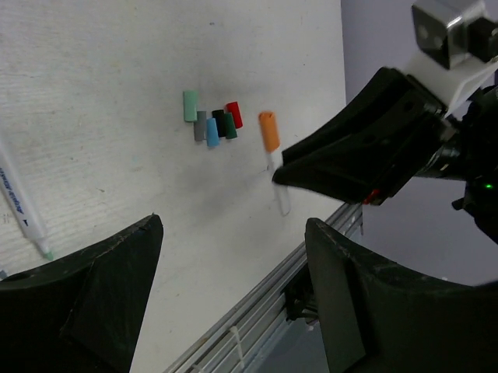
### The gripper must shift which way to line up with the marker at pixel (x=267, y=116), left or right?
Going by the photo, right.

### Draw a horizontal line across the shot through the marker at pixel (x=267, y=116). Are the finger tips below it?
Yes.

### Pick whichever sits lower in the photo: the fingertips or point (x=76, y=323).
Point (x=76, y=323) is lower in the photo.

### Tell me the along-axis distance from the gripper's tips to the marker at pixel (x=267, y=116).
Approx. 3.8 inches.

